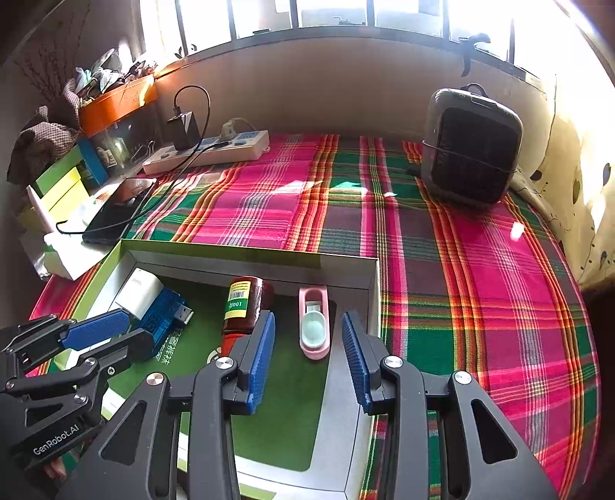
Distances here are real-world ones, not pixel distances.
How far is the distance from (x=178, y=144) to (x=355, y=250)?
14.59 inches

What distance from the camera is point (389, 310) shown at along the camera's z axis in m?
0.161

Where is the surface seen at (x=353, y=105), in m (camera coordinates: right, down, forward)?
(0.088, -0.282, 0.368)

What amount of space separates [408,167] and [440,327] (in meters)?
0.233

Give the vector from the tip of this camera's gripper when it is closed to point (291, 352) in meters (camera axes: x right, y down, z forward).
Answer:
(-0.010, 0.025, 0.015)

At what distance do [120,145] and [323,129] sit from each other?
475 millimetres

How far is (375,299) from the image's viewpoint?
0.135 metres

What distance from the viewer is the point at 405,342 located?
143 millimetres

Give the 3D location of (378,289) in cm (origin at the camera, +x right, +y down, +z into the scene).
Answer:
(4.2, 1.8, 13.1)

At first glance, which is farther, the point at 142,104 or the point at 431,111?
the point at 142,104

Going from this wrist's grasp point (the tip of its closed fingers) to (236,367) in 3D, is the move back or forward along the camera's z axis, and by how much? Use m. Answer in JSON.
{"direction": "back", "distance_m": 0.054}

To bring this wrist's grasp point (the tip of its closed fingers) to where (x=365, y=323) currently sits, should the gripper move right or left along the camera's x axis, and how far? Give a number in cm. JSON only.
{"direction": "right", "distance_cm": 3.9}

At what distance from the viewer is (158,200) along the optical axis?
0.283m

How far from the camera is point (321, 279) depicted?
0.542ft

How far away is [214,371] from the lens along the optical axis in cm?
7.2

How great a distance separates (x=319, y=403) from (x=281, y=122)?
1.573 feet

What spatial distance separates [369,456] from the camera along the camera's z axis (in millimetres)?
97

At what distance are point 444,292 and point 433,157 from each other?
15.2 cm

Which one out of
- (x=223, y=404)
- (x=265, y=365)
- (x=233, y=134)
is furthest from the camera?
(x=233, y=134)

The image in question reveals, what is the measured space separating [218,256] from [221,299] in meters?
0.033

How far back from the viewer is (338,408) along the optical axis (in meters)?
0.118

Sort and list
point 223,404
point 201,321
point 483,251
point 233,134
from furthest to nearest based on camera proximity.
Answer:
point 233,134
point 483,251
point 201,321
point 223,404

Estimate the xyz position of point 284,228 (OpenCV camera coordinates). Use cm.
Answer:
(-2.1, -2.8, 22.6)

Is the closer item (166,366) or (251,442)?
(251,442)

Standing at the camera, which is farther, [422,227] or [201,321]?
[422,227]

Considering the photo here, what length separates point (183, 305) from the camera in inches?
6.78

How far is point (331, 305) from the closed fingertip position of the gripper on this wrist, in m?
0.039
